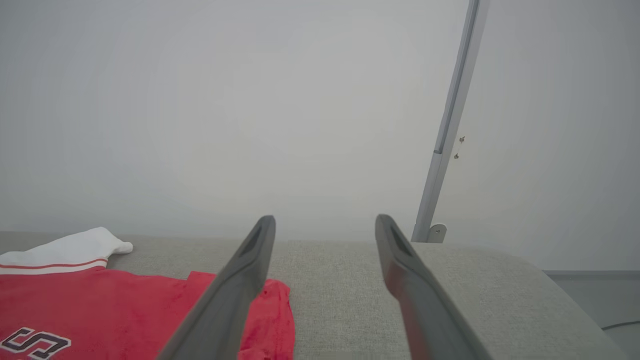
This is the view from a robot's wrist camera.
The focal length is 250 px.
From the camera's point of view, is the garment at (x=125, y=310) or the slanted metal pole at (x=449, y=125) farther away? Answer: the slanted metal pole
